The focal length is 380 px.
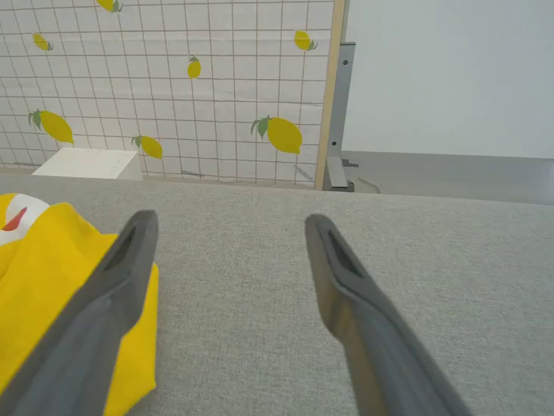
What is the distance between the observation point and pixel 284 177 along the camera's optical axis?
93.1cm

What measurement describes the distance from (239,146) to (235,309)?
0.674 meters

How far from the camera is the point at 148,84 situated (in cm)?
81.1

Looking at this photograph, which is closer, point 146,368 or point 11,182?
point 146,368

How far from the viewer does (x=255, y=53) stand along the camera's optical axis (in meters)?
0.765

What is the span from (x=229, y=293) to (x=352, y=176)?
888 mm

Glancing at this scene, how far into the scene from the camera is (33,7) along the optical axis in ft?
2.346

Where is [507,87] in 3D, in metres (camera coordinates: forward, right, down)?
(0.960, 0.544, -0.287)

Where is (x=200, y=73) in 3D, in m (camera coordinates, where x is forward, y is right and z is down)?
(0.792, -0.166, -0.294)

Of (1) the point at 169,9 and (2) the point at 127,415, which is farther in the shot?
(1) the point at 169,9

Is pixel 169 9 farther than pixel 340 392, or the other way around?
pixel 169 9

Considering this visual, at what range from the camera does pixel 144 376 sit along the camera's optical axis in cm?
19.1

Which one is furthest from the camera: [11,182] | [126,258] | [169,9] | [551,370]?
[169,9]

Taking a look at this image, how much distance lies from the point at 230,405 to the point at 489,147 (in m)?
1.055

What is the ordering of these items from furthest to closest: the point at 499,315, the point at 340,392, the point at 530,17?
the point at 530,17, the point at 499,315, the point at 340,392

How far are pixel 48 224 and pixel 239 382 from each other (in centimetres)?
14.1

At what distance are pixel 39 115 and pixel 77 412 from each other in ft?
3.381

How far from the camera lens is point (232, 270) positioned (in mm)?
289

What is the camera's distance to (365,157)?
108.9 centimetres

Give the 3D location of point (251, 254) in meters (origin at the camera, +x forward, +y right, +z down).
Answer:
(0.306, -0.021, 0.037)

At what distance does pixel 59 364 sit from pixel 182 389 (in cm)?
17.1

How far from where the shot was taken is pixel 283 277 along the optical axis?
0.286 meters

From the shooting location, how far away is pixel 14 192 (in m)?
0.371
